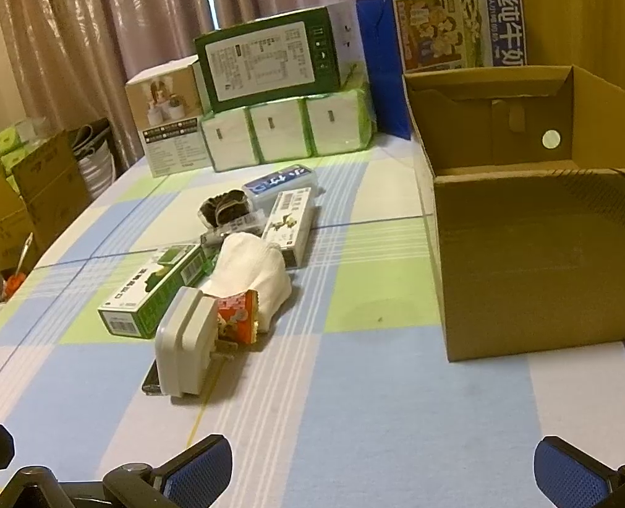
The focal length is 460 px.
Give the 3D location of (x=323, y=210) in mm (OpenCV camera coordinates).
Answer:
(12, -51, 542)

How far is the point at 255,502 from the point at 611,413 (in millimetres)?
222

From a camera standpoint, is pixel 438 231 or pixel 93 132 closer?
pixel 438 231

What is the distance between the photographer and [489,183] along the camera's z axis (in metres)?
0.23

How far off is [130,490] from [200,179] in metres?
0.70

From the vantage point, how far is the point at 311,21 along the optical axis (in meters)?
0.60

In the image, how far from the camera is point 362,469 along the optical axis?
0.24 m

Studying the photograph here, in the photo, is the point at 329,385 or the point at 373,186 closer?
the point at 329,385

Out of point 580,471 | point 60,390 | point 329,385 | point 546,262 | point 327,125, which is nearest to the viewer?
point 580,471

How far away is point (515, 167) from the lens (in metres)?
0.54

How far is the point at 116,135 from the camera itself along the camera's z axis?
178.4 centimetres

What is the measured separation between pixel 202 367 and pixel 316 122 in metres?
0.46

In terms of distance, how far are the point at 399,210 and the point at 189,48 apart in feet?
4.81

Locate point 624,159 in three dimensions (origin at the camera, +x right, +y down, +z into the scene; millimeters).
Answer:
(305, -108, 383)

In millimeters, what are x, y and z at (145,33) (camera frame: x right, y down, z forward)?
(-677, -881, 1603)

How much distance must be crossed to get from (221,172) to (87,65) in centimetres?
140.6

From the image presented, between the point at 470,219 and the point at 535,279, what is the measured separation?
5.9 cm

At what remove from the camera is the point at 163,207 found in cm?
68.0

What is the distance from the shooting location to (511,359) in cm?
28.5

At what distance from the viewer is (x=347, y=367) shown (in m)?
0.32

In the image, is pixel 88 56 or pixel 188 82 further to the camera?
pixel 88 56

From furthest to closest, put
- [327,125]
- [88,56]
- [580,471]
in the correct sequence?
1. [88,56]
2. [327,125]
3. [580,471]

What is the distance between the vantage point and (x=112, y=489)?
7.5 cm
